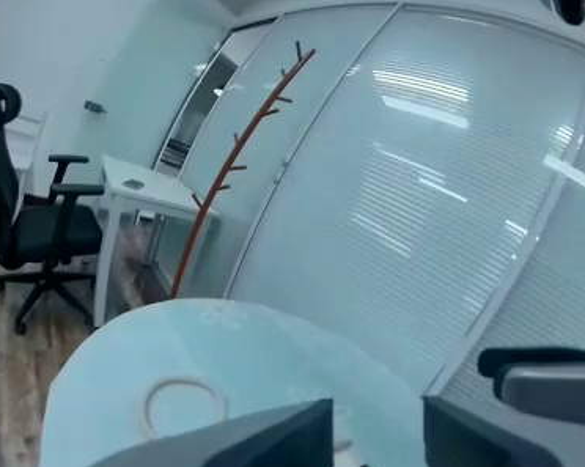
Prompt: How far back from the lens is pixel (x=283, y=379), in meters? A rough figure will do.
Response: It's about 0.46m away.

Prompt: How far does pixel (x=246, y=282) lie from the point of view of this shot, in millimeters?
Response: It's roughly 1238mm from the lens.

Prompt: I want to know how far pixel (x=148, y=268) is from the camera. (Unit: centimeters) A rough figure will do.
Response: I'd estimate 192cm.

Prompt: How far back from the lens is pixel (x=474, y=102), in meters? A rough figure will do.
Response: Approximately 0.73m.

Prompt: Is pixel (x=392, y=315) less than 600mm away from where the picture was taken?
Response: nope

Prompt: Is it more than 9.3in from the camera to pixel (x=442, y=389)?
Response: yep

